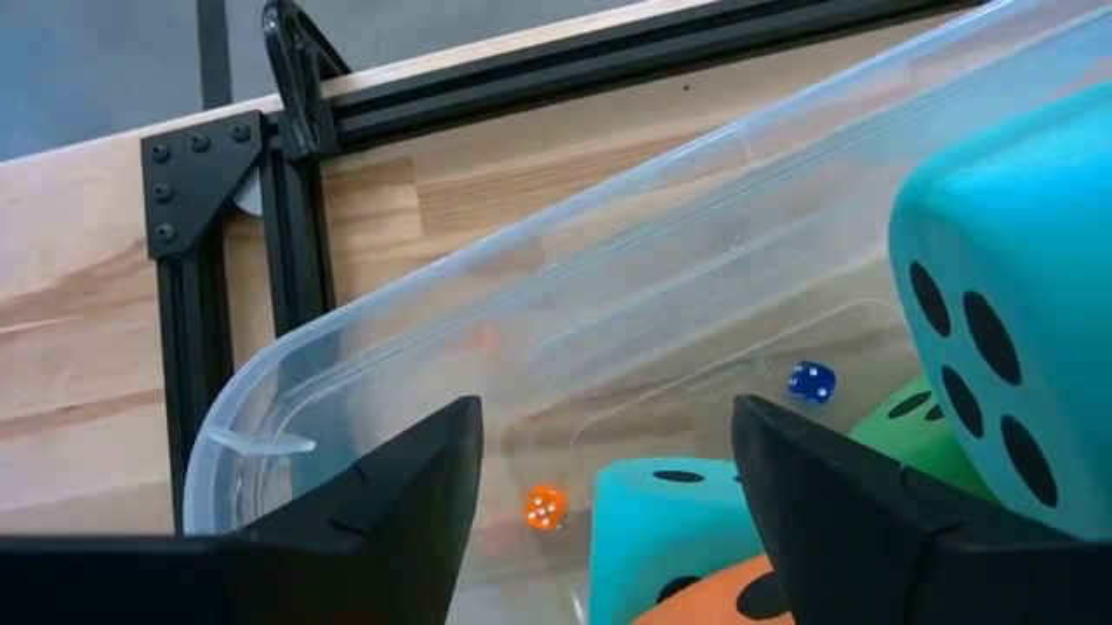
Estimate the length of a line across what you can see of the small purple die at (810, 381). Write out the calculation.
Actual size ≈ 1.7 cm
Edge pixels: (792, 375), (833, 389)
Size in the image = √((833 − 792)² + (389 − 375)²) = 43 px
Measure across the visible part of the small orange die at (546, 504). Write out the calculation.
Actual size ≈ 1.8 cm
Edge pixels: (539, 527), (553, 486)
Size in the image = √((553 − 539)² + (527 − 486)²) = 43 px
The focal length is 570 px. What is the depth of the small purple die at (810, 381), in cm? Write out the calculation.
Depth = focal length × actual size / size in the image = 570 × 1.7 / 43 = 22.5 cm
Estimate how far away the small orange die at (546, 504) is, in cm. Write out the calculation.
Depth = focal length × actual size / size in the image = 570 × 1.8 / 43 = 23.9 cm
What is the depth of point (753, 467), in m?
0.097
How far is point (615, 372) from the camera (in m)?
0.247
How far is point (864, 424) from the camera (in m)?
0.215
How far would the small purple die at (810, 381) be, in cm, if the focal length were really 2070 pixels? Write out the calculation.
Depth = focal length × actual size / size in the image = 2070 × 1.7 / 43 = 81.8 cm
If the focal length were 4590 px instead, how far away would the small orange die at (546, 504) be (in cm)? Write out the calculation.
Depth = focal length × actual size / size in the image = 4590 × 1.8 / 43 = 192.1 cm
